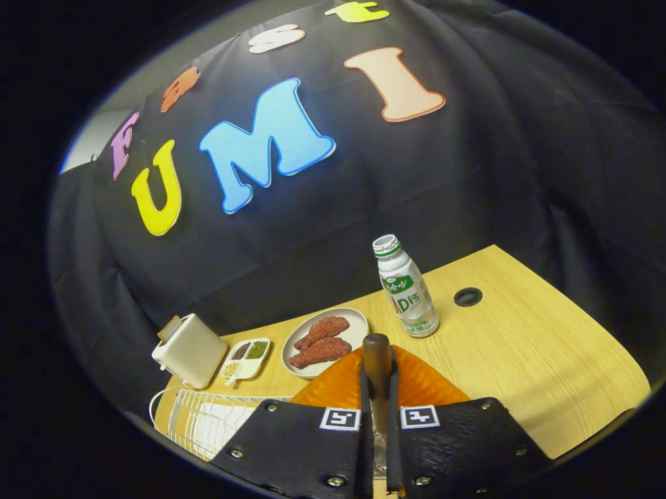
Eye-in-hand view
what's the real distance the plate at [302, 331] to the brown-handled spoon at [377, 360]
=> 434 millimeters
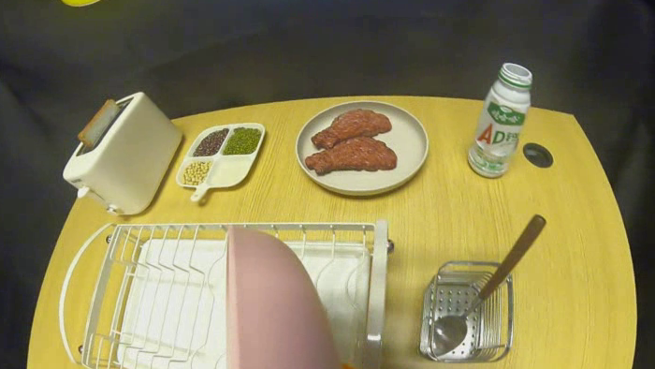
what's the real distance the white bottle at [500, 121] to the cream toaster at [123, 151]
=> 544 millimeters
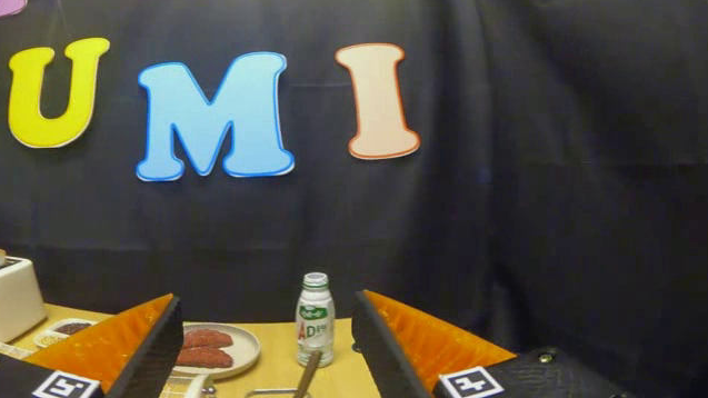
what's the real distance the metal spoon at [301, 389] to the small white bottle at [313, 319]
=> 194 millimeters
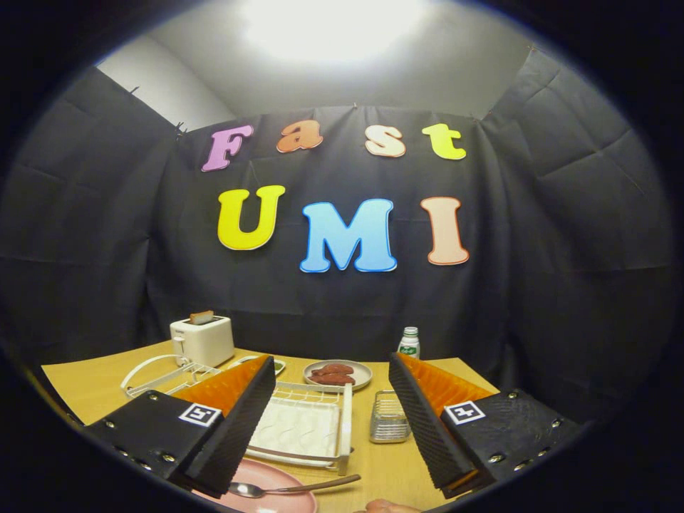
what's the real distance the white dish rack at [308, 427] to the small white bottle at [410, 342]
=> 342 millimeters
